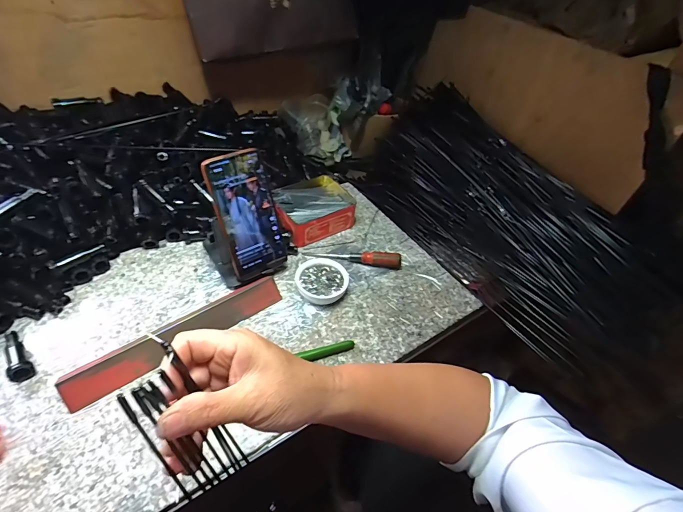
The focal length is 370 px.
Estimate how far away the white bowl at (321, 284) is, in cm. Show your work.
Opposite edges: (294, 281), (349, 281)
True span parallel to the image plane ≈ 7.9 cm
Span in the image = 349 - 294 = 55 px
Distance = focal length × true span / span in the image = 370 × 7.9 / 55 = 53.1 cm
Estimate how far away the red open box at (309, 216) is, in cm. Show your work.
Opposite edges: (280, 223), (353, 197)
True span parallel to the image plane ≈ 13.2 cm
Span in the image = √((353 - 280)² + (223 - 197)²) = 77 px
Distance = focal length × true span / span in the image = 370 × 13.2 / 77 = 63.4 cm
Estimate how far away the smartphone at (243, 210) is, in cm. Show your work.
Opposite edges: (218, 155), (254, 280)
True span parallel to the image plane ≈ 17.4 cm
Span in the image = √((254 - 218)² + (280 - 155)²) = 130 px
Distance = focal length × true span / span in the image = 370 × 17.4 / 130 = 49.5 cm
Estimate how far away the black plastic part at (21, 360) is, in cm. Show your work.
Opposite edges: (5, 334), (29, 379)
True span parallel to the image plane ≈ 5.7 cm
Span in the image = √((29 - 5)² + (379 - 334)²) = 51 px
Distance = focal length × true span / span in the image = 370 × 5.7 / 51 = 41.4 cm
